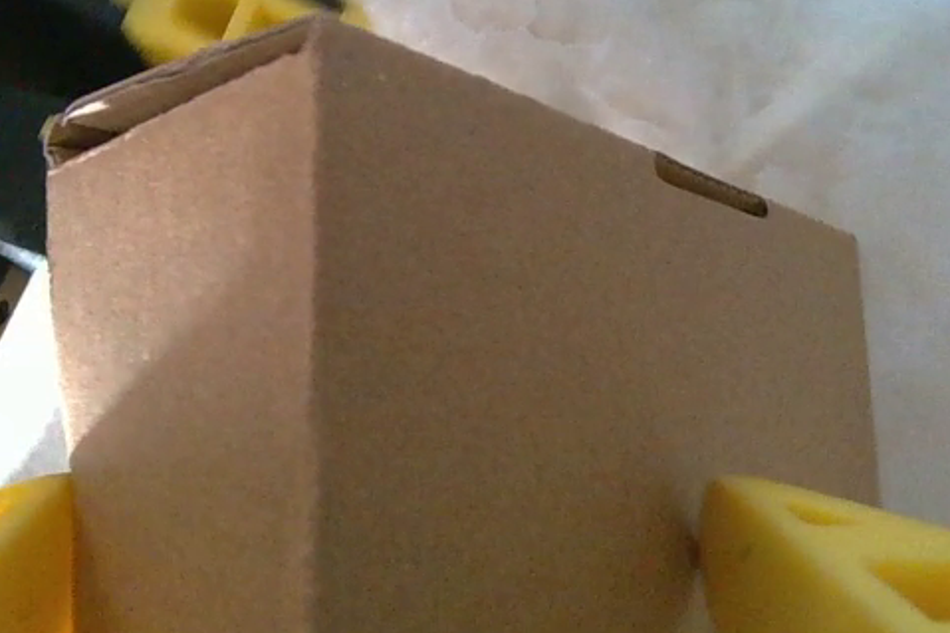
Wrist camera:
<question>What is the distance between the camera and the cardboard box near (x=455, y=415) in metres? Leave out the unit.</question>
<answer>0.073</answer>
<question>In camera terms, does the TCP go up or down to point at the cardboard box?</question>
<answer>up</answer>
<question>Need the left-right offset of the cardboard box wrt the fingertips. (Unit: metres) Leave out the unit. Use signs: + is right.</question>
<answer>0.005</answer>
